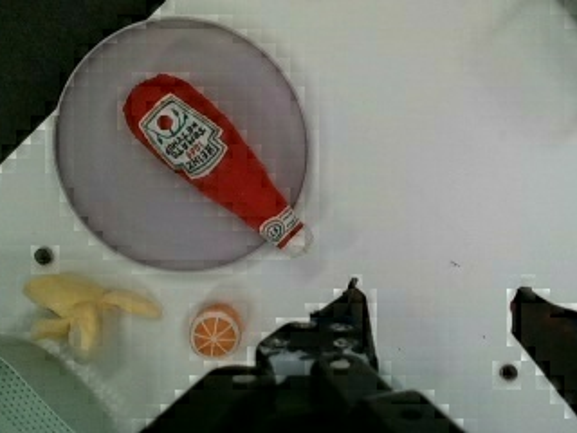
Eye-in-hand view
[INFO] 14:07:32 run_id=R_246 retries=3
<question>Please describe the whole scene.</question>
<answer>A white surface is seen from above, with a round purple-grey plate that has a red ketchup bottle toy lying on it. Below the plate are a yellow peeled banana toy and a small orange with its cut face showing. Part of a pale green container is in the lower left corner, and dark gripper parts reach in from the bottom and right.</answer>
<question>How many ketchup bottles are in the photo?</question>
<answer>There is one ketchup bottle.</answer>
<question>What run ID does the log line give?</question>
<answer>R_246</answer>
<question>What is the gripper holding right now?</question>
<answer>Nothing</answer>
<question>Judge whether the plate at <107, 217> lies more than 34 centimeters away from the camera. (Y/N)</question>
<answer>Y.</answer>
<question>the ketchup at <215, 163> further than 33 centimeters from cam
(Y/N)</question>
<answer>Y.</answer>
